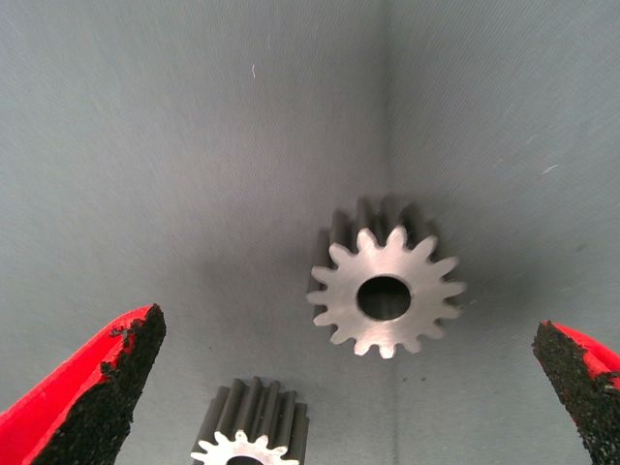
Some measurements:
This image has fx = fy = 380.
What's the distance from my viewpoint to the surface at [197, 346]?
about 0.141 meters
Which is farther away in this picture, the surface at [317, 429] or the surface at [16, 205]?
the surface at [317, 429]
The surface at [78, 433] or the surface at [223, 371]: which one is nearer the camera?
the surface at [78, 433]
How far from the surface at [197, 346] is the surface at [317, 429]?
about 0.062 meters
